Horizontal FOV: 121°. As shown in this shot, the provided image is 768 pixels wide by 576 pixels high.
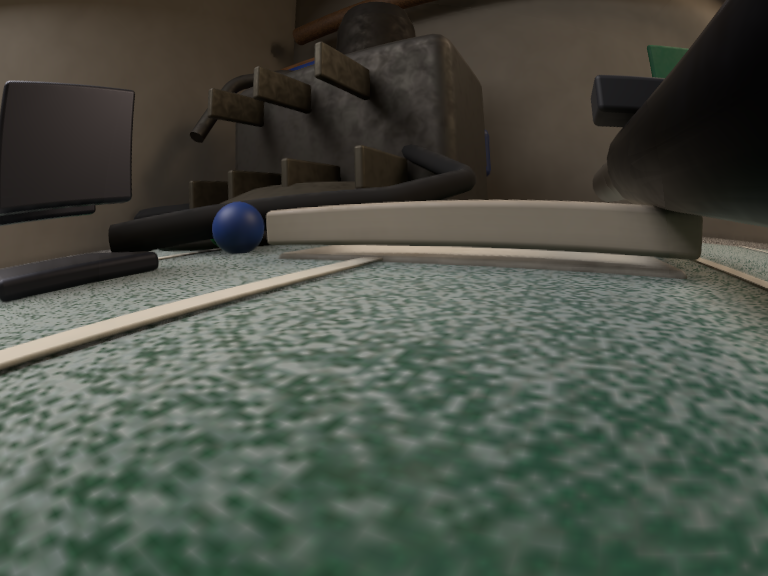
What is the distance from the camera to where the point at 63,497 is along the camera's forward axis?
49mm

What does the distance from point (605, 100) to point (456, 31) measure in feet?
8.95

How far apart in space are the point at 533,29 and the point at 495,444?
3015 millimetres

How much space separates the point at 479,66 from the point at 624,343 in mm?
2859

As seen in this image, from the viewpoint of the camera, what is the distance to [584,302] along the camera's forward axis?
20.9 cm

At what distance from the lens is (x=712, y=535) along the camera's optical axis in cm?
3.6

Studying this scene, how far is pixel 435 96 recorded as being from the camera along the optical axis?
119.7cm

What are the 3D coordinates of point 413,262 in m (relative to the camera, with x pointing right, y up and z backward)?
(0.034, 0.029, -0.412)

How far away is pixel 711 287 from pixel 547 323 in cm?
22.3

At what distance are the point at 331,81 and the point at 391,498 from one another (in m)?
1.28

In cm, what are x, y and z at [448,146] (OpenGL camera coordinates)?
(23.3, 51.2, -123.3)

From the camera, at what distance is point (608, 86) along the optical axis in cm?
32.9

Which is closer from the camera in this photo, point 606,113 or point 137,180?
point 606,113

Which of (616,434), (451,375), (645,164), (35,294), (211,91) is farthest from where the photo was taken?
(211,91)

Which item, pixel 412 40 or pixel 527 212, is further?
pixel 412 40

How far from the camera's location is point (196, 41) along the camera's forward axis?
209.2cm

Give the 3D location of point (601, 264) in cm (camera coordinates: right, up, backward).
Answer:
(22.1, 2.4, -32.3)

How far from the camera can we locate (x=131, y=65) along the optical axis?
1.69 meters

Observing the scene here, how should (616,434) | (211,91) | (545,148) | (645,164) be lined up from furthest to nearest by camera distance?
(545,148)
(211,91)
(645,164)
(616,434)

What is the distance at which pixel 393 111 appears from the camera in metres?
1.28

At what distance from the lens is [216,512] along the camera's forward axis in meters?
0.06

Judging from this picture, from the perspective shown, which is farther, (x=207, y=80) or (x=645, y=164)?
(x=207, y=80)

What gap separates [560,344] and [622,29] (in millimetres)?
3004
